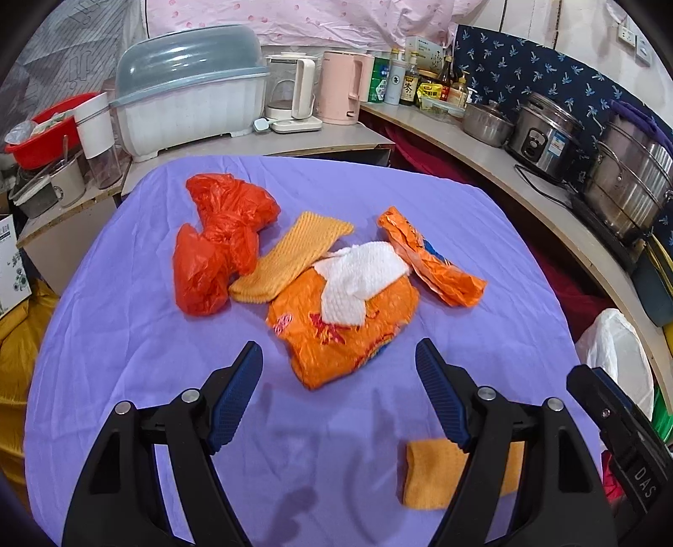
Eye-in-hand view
the large orange wrapper at (341,341) camera range: 7 inches
real distance the spot at pixel (161,383) to the white paper towel at (358,278): 7 inches
camera-to-covered dish box at (185,97) distance: 15 inches
the white paper towel at (358,278) depth: 8 inches
more distant of the spot at pixel (478,366) / the spot at pixel (181,175): The spot at pixel (181,175)
range the covered dish box at (185,97) to the red plastic bag at (219,248): 18 inches
viewer distance to the red plastic bag at (219,248): 8 inches
farther object (the spot at pixel (161,383) | the spot at pixel (450,481)): The spot at pixel (161,383)
